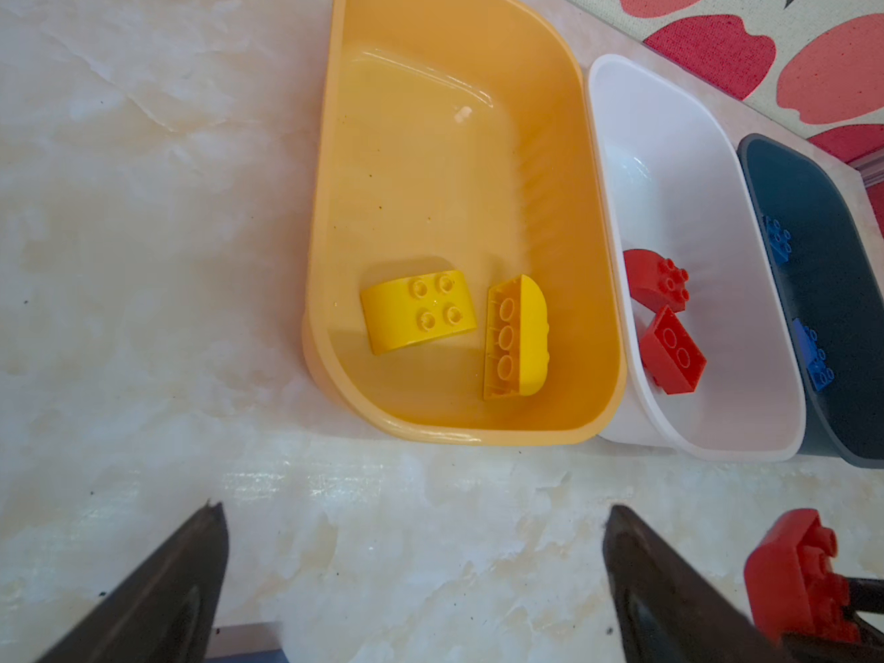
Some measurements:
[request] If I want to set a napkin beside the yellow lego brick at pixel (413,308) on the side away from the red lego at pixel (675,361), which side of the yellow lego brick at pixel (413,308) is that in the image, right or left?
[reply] left
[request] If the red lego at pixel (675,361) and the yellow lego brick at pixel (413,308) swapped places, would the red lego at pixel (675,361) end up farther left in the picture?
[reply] yes
